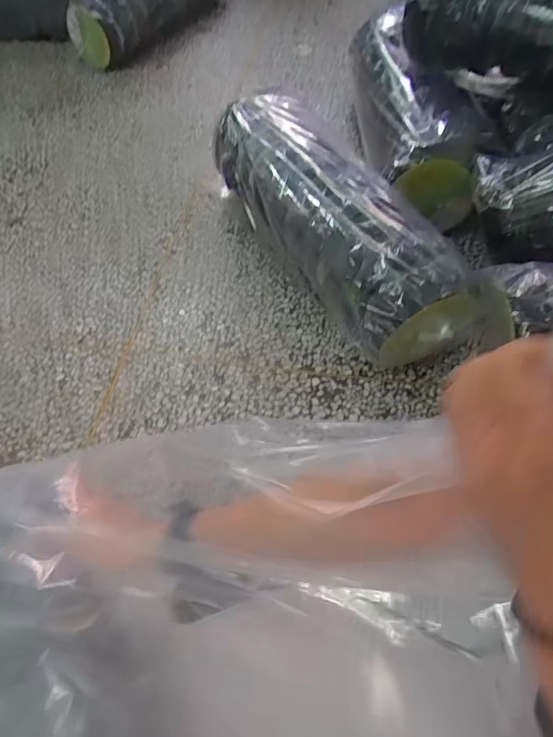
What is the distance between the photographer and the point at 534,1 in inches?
29.84

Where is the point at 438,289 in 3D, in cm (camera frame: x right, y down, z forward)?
(19.9, -9.7, 62.1)

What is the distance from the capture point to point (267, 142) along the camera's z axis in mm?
834

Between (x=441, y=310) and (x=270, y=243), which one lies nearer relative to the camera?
(x=441, y=310)

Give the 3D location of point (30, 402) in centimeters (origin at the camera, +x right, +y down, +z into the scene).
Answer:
(-37.3, 5.1, 76.9)

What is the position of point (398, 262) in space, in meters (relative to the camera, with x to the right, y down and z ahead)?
(0.158, -0.139, 0.660)

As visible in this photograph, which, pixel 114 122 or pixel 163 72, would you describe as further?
pixel 163 72

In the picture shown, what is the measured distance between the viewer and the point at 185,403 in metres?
0.752

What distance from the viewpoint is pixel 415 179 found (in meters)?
0.812

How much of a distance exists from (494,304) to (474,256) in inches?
9.77

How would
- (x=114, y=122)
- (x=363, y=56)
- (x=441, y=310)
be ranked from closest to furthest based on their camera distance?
(x=441, y=310)
(x=363, y=56)
(x=114, y=122)

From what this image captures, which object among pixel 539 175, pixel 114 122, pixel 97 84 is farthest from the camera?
pixel 97 84

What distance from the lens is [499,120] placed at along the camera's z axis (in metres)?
0.893

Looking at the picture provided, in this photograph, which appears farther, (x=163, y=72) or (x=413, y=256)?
(x=163, y=72)

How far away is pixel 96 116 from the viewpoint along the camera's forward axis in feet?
4.060

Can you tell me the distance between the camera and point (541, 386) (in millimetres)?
211

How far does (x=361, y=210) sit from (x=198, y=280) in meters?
0.325

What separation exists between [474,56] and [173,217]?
60.0cm

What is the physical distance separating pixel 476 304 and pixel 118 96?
1108 millimetres

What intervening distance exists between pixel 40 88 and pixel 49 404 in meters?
1.011

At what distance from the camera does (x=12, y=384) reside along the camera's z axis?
788 mm

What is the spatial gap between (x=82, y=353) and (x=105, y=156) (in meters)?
0.552

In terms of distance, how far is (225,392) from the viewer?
2.504ft
